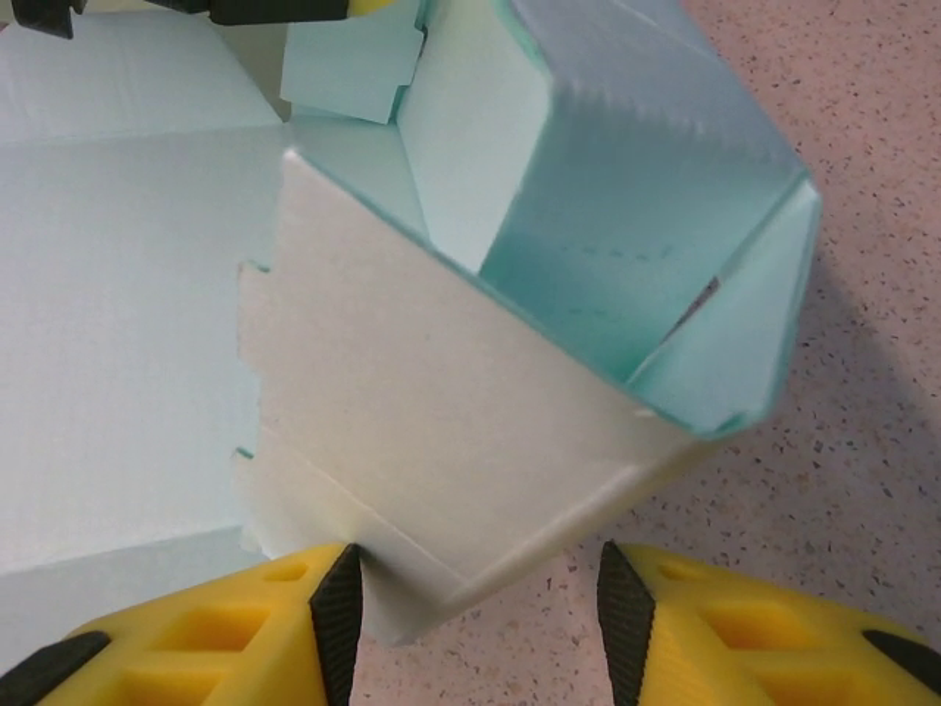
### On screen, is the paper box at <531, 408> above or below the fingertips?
above

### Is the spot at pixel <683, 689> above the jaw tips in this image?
no

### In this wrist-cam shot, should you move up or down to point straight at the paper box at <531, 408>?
up

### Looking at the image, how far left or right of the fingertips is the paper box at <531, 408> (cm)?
right 0.5 cm

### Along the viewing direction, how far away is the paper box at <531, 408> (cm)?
~5.9 cm

